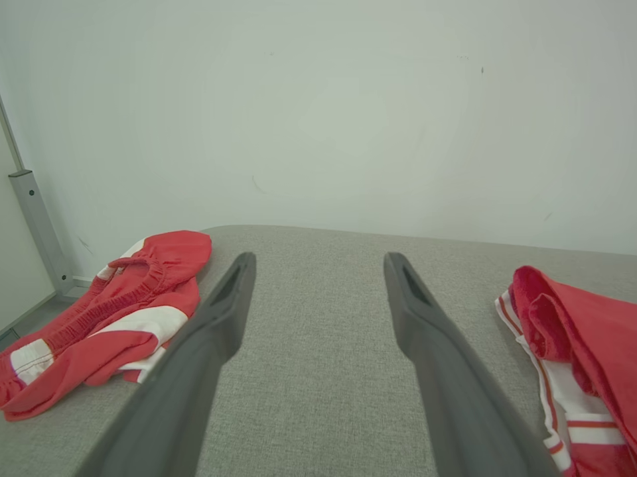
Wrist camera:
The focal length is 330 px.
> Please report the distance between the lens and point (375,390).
22.4 centimeters.
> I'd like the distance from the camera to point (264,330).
27.5 centimeters.
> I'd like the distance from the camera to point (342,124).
56.7 centimeters.
